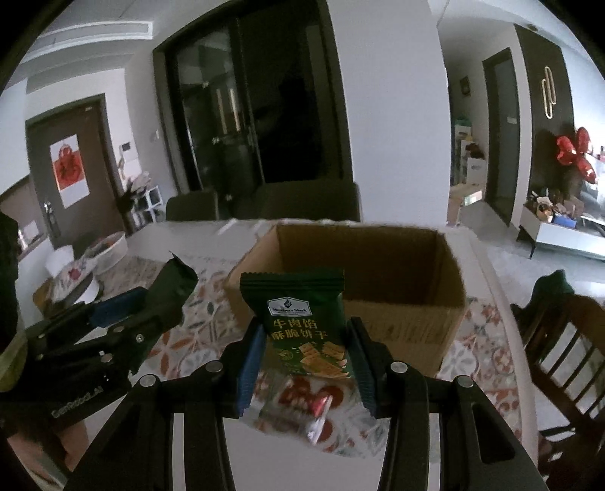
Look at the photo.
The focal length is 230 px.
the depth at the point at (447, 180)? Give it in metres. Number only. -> 1.123
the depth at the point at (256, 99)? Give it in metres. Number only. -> 1.336
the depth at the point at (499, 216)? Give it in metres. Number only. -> 2.146
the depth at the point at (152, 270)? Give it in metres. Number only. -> 0.597
